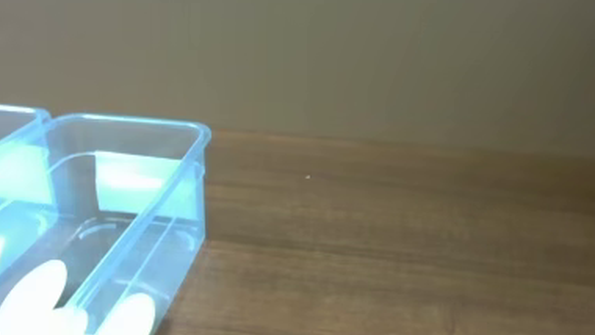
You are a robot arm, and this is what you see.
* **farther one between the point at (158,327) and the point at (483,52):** the point at (483,52)
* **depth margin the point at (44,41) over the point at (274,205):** 14.5 centimeters
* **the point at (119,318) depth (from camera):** 33.6 centimeters
